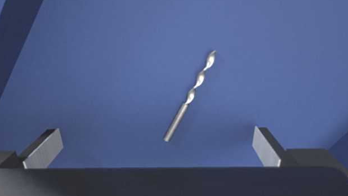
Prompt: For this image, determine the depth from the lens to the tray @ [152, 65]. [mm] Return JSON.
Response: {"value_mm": 104}

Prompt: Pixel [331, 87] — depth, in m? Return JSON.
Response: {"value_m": 0.112}

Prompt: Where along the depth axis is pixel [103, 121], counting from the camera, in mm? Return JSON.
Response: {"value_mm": 114}

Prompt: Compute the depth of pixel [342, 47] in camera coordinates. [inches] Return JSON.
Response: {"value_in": 4.1}

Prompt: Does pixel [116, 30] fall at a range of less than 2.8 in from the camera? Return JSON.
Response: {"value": false}

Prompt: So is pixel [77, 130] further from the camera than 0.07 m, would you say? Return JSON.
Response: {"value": true}

